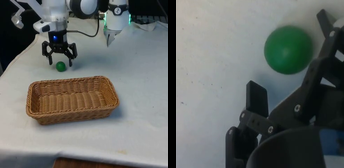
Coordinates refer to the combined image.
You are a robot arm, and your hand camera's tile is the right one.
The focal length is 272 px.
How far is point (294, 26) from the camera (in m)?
0.254
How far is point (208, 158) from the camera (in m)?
0.391
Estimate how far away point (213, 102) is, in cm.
32.2
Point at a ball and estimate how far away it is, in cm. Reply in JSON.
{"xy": [288, 50], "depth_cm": 22.8}
